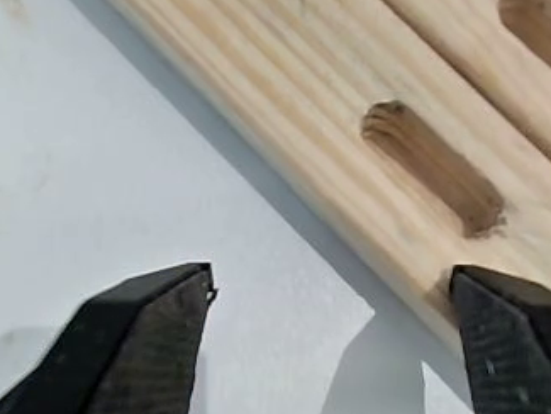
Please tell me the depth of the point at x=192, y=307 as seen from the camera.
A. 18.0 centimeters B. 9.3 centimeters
B.
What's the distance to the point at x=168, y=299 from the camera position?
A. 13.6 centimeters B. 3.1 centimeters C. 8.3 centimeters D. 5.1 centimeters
C.
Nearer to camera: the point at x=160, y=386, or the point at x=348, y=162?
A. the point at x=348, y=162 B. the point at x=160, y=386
B.
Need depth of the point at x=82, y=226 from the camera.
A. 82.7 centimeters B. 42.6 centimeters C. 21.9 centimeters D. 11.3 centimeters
D.
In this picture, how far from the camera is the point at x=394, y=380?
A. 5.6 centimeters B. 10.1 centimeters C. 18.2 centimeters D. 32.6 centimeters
B.
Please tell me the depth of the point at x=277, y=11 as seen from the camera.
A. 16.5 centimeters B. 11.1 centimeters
B.
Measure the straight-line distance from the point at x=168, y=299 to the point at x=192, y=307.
1.0 centimeters
